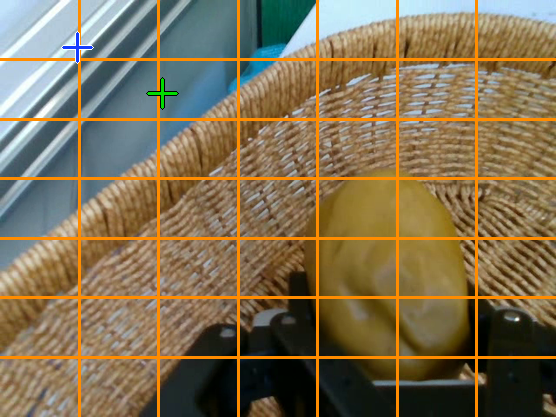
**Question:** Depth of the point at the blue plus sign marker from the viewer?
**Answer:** 37.3 centimeters

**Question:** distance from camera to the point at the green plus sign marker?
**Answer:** 59.3 centimeters

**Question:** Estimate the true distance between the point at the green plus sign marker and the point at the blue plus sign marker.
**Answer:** 22.0 centimeters

